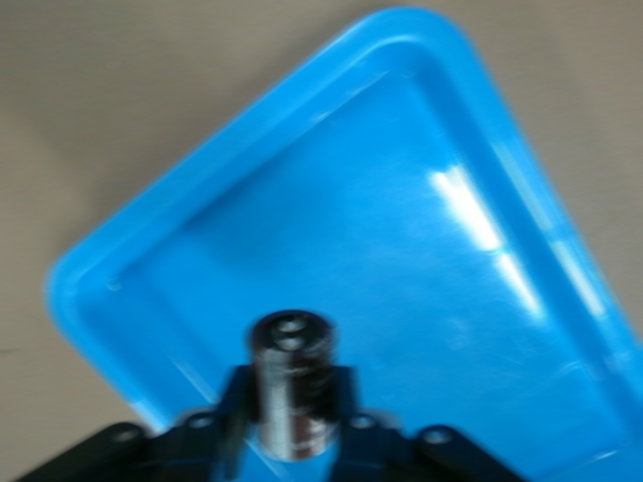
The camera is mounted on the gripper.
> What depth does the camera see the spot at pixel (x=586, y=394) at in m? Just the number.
0.264
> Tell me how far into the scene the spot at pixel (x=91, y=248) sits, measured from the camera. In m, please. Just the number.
0.221
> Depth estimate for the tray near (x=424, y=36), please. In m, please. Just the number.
0.180
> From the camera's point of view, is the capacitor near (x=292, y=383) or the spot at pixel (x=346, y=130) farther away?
spot at pixel (x=346, y=130)
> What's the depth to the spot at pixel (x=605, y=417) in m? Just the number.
0.268
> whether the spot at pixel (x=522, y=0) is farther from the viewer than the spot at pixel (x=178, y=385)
No.
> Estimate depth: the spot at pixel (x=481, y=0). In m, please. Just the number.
0.203
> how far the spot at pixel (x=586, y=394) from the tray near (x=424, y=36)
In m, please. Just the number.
0.238
